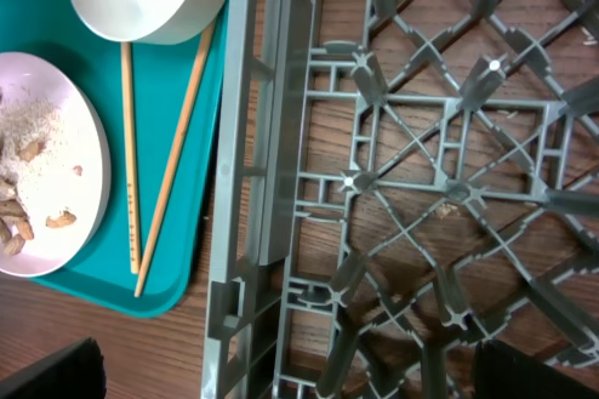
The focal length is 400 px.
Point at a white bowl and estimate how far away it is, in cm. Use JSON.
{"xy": [16, 73], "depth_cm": 33.4}
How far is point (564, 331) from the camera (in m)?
0.170
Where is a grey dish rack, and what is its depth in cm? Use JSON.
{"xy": [250, 376], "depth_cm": 24.3}
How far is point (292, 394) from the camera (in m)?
0.282
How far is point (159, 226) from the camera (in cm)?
31.1
